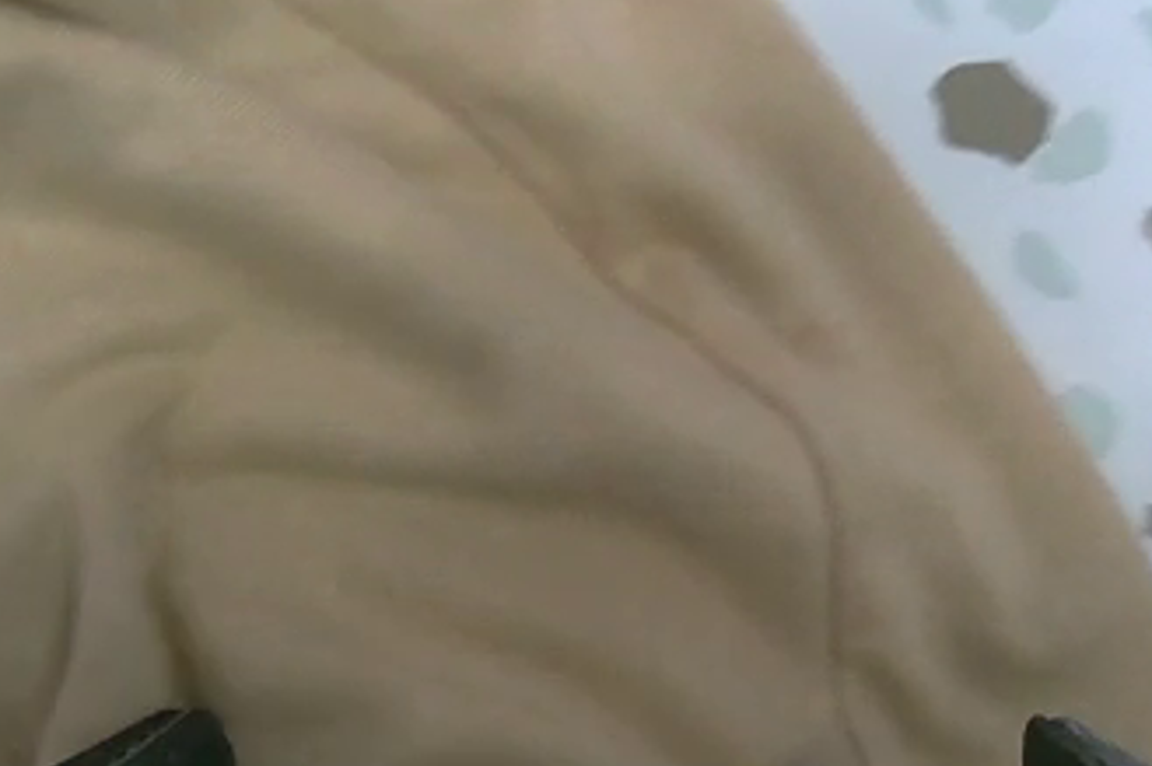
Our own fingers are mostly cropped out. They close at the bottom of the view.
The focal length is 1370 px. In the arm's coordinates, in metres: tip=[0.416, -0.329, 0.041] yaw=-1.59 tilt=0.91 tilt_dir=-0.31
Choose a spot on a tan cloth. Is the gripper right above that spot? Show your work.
Tan cloth: at (208, 215)
Where the gripper would land: (574, 727)
Gap right in the picture: about -0.043 m
Gap up in the picture: about 0.058 m
Picture right, in the arm's axes = (cos(yaw), sin(yaw)) = (cos(-1.59), sin(-1.59)) = (-0.019, -1.000)
Picture up, in the arm's axes = (-sin(yaw), cos(yaw)) = (1.000, -0.019)
Move = gap right * picture right + gap up * picture up = -0.043 * (-0.019, -1.000) + 0.058 * (1.000, -0.019) = (0.059, 0.042) m
Target = tip + move = (0.416, -0.329) + (0.059, 0.042) = (0.475, -0.287) m
Distance to move = sqrt(0.059^2 + 0.042^2) = 0.072 m
Lined up (within 0.02 m)? 0.072 >= 0.02, so no
